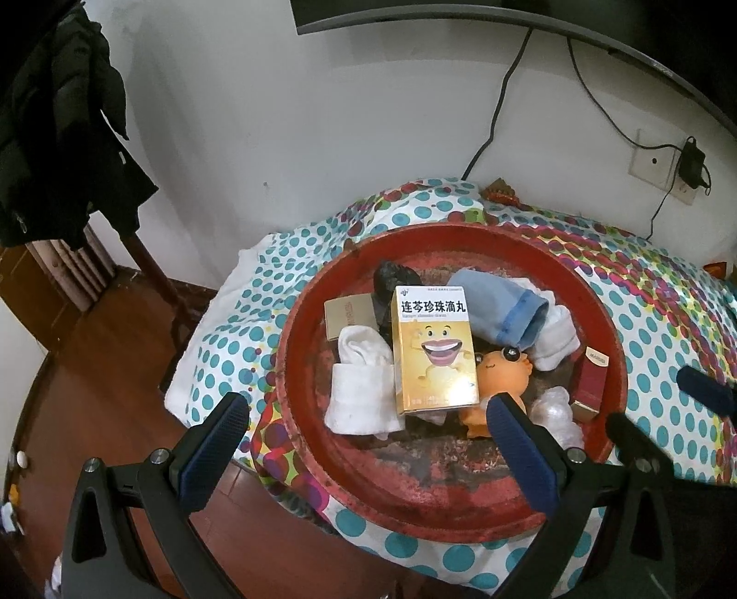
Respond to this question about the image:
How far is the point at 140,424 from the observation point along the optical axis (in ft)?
2.870

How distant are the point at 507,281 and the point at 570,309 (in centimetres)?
11.8

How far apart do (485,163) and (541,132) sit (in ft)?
0.379

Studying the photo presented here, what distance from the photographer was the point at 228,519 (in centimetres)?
65.9

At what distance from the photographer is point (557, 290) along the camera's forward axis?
10.96 inches

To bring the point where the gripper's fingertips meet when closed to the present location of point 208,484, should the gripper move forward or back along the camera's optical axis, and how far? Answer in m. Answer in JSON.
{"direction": "back", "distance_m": 0.064}

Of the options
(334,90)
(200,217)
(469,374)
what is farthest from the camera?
(200,217)

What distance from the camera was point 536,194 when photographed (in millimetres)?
396

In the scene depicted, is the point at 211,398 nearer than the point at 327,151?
Yes

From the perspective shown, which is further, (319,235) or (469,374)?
(319,235)

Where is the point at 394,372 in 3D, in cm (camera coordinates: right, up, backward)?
(1.9, -4.3, -20.0)

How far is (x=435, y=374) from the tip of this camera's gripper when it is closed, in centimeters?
5.9

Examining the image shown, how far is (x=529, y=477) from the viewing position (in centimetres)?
6.5

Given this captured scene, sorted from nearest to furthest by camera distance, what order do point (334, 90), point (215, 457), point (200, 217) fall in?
point (215, 457) → point (334, 90) → point (200, 217)

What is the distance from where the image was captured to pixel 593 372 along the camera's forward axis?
0.618ft

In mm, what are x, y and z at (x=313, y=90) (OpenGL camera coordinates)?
(-95, 395, -385)

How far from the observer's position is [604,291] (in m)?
0.276

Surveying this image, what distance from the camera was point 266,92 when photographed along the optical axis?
0.404m

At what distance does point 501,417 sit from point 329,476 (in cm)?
12.8

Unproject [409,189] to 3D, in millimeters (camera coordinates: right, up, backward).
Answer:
(66, 196, -418)

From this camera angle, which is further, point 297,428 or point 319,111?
point 319,111

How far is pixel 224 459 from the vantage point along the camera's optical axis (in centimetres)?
7.9

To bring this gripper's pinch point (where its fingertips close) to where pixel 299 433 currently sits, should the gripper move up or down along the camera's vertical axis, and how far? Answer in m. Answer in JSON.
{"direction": "down", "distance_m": 0.053}

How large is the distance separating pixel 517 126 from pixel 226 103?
57.9 cm

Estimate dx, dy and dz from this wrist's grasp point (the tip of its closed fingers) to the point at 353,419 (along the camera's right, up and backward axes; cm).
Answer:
(-0.9, -3.8, -5.2)

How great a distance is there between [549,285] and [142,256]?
1040mm

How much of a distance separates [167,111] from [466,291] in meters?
0.847
